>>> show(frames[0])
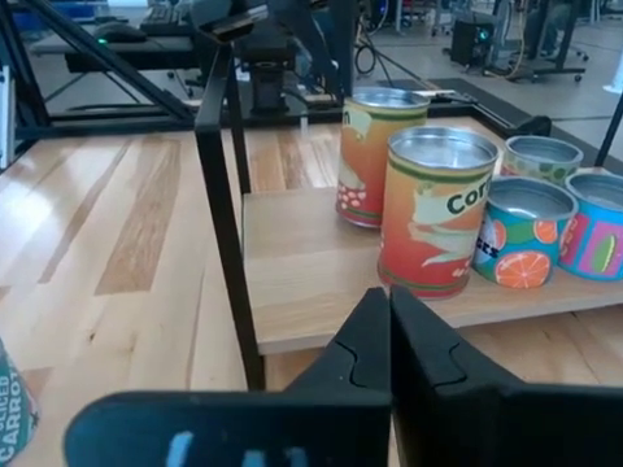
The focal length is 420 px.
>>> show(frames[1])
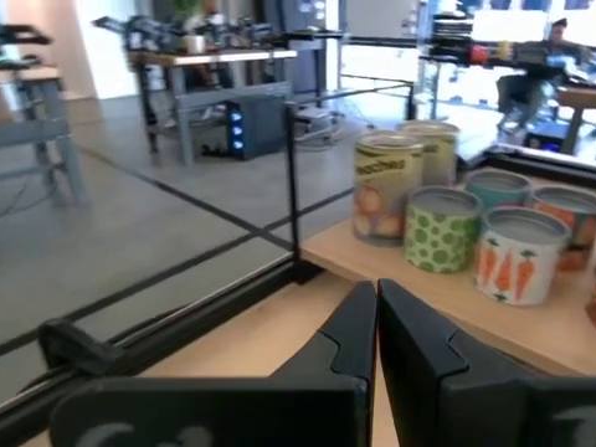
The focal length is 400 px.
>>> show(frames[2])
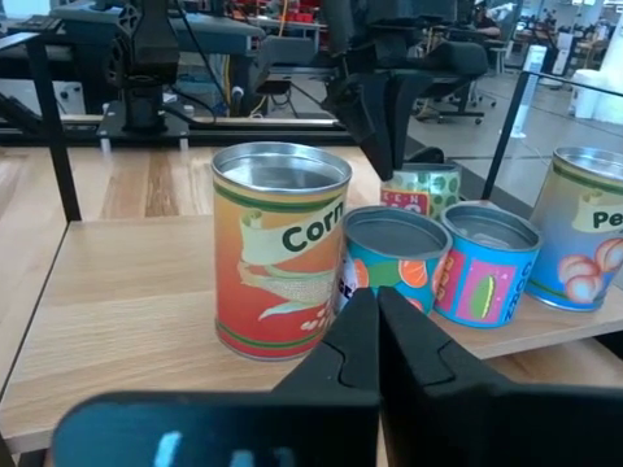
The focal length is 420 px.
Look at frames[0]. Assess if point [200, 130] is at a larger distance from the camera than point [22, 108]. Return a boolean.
False
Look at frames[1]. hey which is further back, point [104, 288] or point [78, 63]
Point [78, 63].
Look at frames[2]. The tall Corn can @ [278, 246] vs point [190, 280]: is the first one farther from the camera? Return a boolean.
False
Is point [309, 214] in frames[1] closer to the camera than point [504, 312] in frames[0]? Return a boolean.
False
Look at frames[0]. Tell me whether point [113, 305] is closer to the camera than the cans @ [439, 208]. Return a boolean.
False
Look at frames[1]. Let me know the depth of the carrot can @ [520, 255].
28.1 centimetres.
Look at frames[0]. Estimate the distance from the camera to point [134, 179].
56.5 centimetres.
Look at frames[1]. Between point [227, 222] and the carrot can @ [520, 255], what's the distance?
214.9 centimetres.
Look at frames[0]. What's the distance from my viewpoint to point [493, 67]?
491.4 centimetres.
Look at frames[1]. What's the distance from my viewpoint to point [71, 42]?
460.8 centimetres.
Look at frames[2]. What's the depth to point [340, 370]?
6.3 centimetres.
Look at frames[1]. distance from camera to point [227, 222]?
235.6 centimetres.
